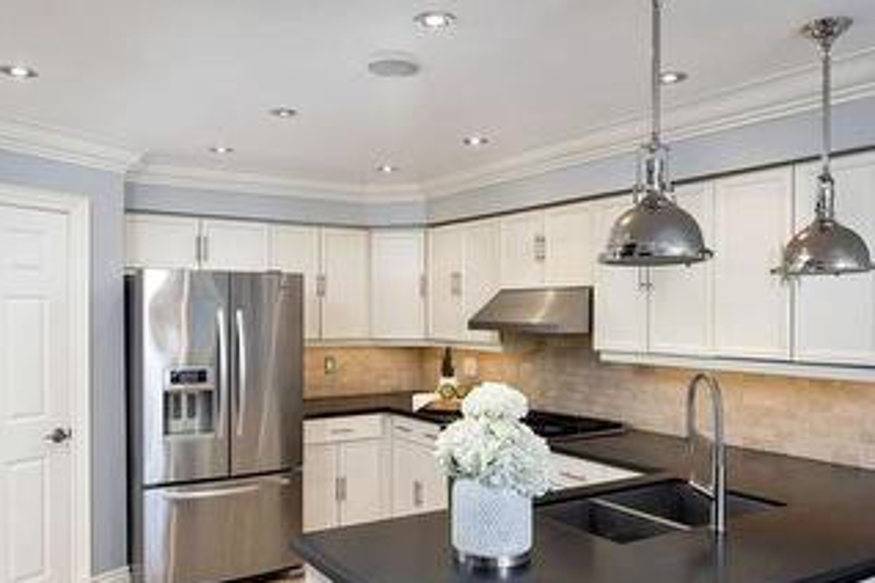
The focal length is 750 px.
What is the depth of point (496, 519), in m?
1.800
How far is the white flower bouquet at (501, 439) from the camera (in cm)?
175.2
